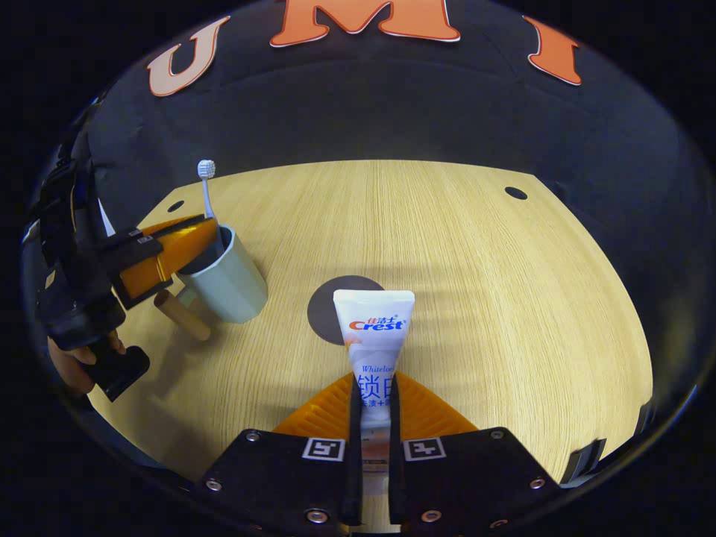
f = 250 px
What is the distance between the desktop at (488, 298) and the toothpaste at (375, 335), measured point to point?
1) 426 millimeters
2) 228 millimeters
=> 2
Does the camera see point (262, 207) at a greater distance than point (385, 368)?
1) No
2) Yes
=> 2
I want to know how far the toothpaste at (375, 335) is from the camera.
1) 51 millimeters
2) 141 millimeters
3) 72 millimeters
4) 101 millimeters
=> 4
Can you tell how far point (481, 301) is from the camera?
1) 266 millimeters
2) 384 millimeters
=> 1
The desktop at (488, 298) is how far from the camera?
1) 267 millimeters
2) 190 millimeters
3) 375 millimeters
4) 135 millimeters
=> 1
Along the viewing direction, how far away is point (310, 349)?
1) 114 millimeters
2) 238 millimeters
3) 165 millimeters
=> 2
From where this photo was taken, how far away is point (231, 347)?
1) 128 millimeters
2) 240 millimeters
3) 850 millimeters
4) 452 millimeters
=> 2
